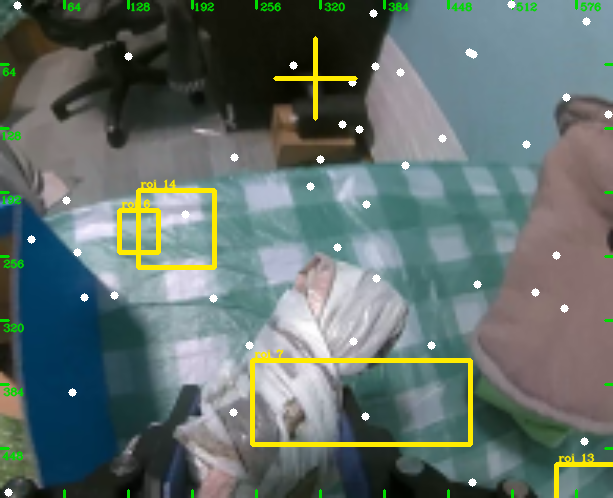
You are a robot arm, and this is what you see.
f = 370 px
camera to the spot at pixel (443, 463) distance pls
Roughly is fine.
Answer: ~0.22 metres.
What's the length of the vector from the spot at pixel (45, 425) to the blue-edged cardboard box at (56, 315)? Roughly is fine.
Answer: ~0.06 metres.
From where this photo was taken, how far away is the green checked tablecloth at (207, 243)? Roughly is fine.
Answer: ~0.26 metres.
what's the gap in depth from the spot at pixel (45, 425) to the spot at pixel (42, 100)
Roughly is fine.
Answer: ~1.11 metres.
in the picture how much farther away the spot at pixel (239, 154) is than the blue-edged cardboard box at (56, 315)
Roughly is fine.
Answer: ~1.03 metres.
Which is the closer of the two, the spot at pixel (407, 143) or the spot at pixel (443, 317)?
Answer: The spot at pixel (443, 317).
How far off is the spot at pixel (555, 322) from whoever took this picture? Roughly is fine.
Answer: ~0.15 metres.
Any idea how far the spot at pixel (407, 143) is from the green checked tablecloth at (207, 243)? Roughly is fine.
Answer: ~0.86 metres.
